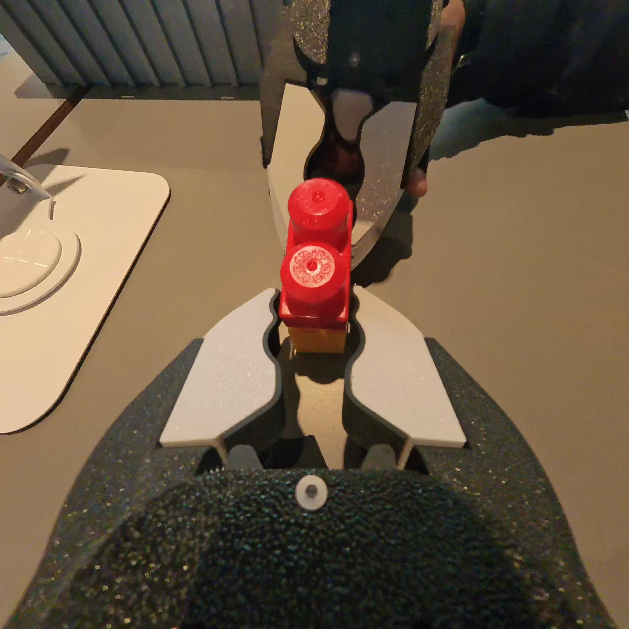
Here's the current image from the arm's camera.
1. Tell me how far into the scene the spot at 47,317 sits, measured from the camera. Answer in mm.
191mm
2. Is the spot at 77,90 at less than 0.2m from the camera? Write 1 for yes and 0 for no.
0
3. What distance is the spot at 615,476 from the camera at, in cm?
13.8cm
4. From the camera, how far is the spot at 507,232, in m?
0.204m
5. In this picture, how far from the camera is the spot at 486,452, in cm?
5.9cm
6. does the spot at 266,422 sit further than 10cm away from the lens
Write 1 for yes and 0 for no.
0
